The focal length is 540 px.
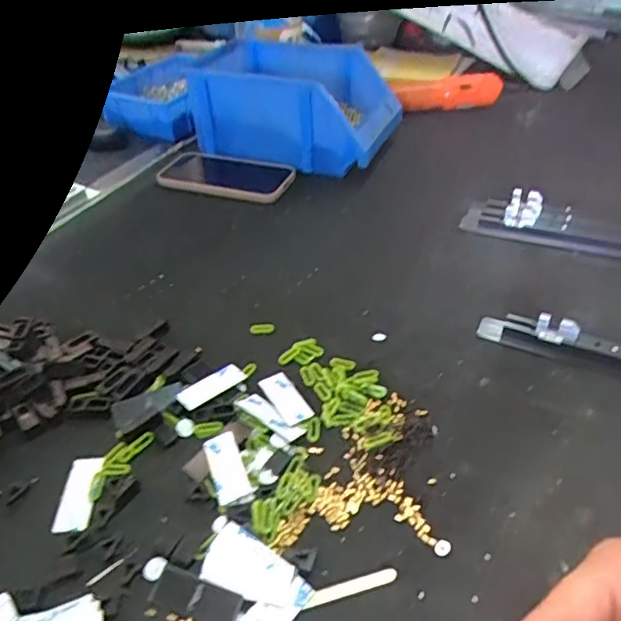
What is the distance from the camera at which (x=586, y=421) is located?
0.368m

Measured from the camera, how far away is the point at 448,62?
0.899m

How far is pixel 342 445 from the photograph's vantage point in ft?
1.192

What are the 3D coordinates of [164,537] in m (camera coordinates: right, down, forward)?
(-0.086, 0.134, 0.318)

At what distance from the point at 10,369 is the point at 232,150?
14.95 inches

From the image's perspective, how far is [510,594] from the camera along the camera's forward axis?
289mm

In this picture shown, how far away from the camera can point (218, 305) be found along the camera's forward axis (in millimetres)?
490

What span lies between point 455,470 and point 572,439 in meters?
0.085

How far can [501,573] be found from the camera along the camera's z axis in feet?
0.978

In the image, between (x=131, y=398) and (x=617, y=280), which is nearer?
(x=131, y=398)

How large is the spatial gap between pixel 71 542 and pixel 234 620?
10.9cm

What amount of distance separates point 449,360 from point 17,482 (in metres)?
0.313

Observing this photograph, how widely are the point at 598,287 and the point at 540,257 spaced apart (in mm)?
60

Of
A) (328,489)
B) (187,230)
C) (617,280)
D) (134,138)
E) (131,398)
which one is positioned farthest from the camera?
(134,138)

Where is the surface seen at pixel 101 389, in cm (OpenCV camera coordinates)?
(-15.5, 5.8, 40.0)

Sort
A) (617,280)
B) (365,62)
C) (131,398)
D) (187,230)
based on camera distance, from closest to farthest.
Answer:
(131,398) < (617,280) < (187,230) < (365,62)

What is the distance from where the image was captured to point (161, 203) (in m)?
0.616

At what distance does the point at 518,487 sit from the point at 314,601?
0.145m

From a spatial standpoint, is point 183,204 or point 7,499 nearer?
point 7,499

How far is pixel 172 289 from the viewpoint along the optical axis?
508mm

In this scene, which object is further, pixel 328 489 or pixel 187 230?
pixel 187 230

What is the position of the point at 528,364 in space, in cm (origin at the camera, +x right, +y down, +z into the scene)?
(16.9, 4.2, 41.8)

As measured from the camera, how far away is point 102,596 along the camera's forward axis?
29.1cm
